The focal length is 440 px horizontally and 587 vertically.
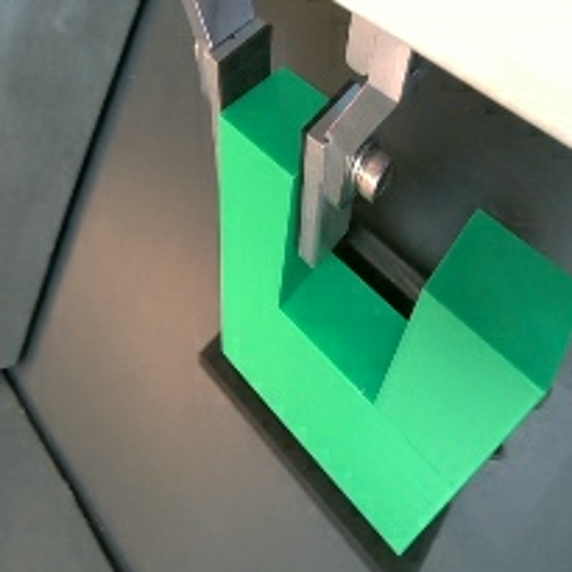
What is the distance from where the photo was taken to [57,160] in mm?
285

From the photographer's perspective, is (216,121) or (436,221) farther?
(436,221)

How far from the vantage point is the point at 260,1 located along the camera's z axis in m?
0.24

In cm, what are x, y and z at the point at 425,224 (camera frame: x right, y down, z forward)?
(6.4, -2.1, 20.6)

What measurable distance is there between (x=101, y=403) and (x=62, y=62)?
171 millimetres

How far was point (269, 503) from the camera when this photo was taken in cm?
23.9

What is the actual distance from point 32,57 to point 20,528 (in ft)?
0.77

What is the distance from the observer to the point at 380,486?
159mm

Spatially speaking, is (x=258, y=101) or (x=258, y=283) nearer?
(x=258, y=101)

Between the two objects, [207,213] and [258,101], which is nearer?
[258,101]

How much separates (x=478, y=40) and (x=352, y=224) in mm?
104

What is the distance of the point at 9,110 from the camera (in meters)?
0.27

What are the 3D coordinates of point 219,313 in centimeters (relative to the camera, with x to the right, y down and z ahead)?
(-3.9, 1.2, 25.2)

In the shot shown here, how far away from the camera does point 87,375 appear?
0.30 metres

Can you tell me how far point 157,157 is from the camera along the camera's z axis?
0.888 feet

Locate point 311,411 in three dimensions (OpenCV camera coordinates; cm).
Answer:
(1.0, 3.7, 16.9)

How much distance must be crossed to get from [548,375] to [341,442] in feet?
0.26

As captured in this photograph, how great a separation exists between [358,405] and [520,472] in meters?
0.09

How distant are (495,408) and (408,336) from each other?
2.4 centimetres

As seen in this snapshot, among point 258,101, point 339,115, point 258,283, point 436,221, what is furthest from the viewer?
point 436,221

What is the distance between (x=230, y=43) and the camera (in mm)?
126

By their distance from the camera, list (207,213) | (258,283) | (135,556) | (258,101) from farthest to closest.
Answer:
(135,556) > (207,213) > (258,283) > (258,101)

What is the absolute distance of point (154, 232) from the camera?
0.27 meters
